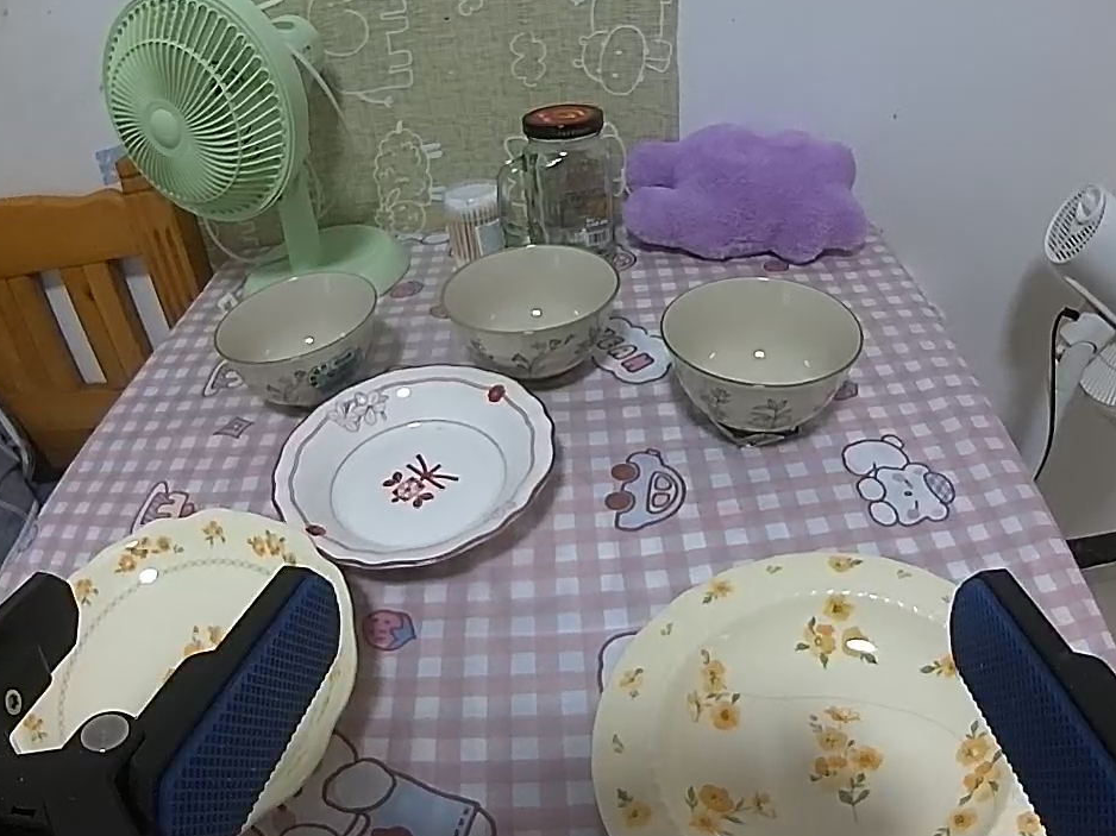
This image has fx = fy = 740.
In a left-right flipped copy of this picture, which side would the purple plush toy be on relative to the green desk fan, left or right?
left
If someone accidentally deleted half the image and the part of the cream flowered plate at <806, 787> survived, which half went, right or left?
left
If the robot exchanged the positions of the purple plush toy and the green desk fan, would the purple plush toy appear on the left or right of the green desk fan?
left
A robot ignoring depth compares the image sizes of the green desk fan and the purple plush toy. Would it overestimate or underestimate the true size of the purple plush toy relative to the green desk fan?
underestimate
